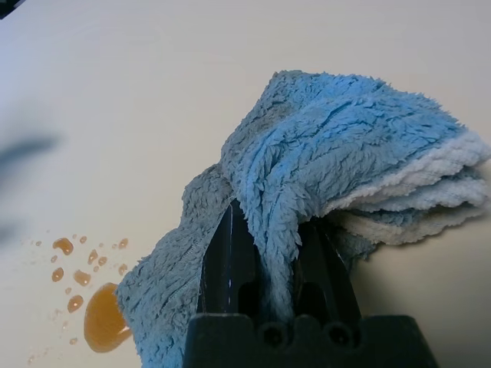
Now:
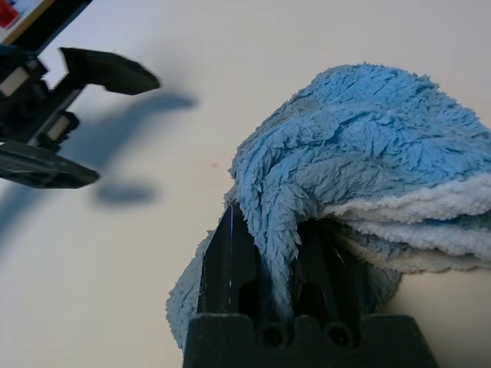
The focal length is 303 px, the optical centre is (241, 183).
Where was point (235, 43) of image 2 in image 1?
[87, 118]
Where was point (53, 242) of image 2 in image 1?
out of view
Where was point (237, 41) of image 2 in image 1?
[89, 116]
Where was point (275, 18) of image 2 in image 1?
[121, 97]
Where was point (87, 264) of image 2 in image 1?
out of view
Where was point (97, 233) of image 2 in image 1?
out of view
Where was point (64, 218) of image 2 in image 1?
out of view
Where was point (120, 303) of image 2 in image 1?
out of view
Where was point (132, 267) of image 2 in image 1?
out of view
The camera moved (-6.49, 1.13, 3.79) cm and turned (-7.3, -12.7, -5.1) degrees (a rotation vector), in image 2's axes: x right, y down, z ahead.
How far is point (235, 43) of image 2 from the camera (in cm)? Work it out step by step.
In image 1: (87, 118)
Lens distortion: small
With the camera's turn undone = (87, 118) rotated by (7.3, 12.7, 5.1) degrees = (168, 73)
Parallax in x = 168 - 235 = -67 px
Pixels from centre = 168 - 241 = -73 px
Depth = (focal length * move right - pixels from centre * move ahead) / parallax = (303 * (-6.49) - (-73) * 3.79) / (-67) = (-1966.47 - (-276.67)) / (-67) = -1689.8 / (-67) = 25.2 cm
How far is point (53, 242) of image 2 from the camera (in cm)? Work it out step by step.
In image 1: out of view, so can't triangulate
Depth ≈ 24.5 cm
